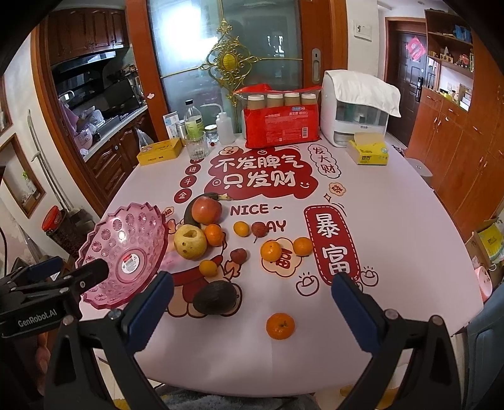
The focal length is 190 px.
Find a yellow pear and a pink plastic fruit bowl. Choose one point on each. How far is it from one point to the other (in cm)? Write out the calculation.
Yellow pear: at (190, 241), depth: about 35.1 cm
Pink plastic fruit bowl: at (126, 255), depth: about 39.8 cm
Difference across the image: about 20.1 cm
Depth difference = 39.8 - 35.1 = 4.7 cm
Total distance = sqrt(difference across the image^2 + depth difference^2) = sqrt(20.1^2 + 4.7^2) = 20.6 cm
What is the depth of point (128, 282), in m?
0.351
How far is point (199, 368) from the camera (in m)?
0.239
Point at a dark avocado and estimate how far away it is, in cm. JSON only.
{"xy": [215, 297], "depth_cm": 28.5}
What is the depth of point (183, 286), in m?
0.346
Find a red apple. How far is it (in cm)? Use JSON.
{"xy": [207, 210], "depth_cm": 41.1}
